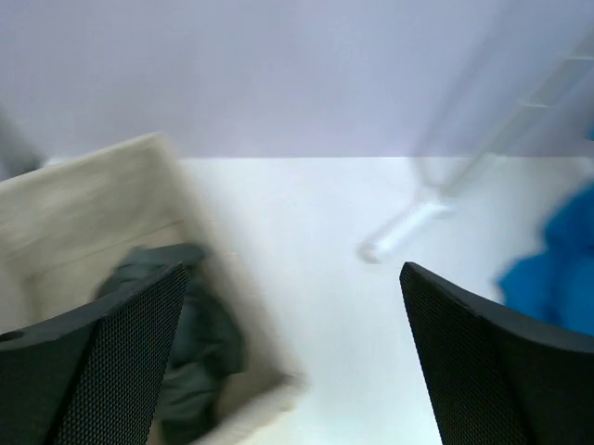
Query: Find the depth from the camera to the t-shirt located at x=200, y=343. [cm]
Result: approximately 40.2 centimetres
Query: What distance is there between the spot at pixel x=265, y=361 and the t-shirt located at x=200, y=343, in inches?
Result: approximately 3.2 inches
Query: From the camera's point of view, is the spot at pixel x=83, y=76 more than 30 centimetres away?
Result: yes
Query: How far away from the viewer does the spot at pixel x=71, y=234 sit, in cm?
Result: approximately 48.5 centimetres
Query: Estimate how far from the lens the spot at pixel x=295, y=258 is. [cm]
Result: approximately 57.6 centimetres
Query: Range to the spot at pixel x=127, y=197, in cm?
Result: approximately 49.5 centimetres
